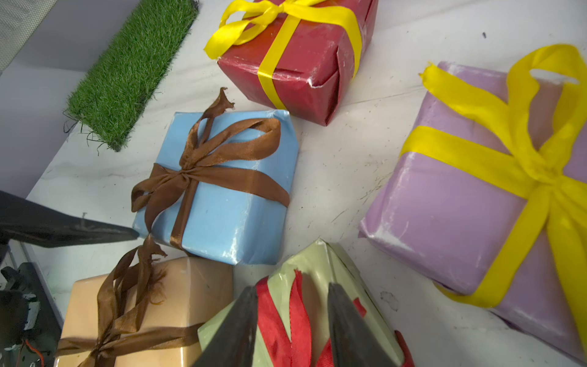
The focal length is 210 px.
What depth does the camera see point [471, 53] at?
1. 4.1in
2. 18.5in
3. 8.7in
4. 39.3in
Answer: 3
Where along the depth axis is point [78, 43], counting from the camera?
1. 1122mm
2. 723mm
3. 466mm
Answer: 3
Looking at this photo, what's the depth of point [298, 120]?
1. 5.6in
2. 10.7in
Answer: 2
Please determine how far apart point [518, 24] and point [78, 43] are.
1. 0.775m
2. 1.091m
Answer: 1
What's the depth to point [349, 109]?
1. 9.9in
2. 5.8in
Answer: 1
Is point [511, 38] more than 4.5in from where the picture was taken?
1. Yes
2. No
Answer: 1
